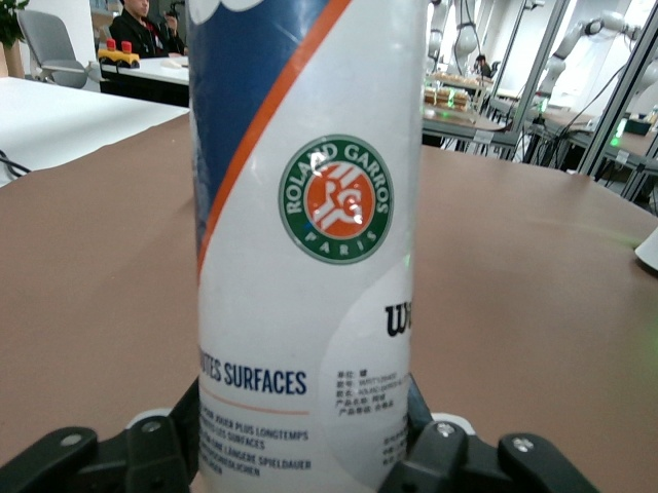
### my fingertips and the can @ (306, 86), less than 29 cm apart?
Yes

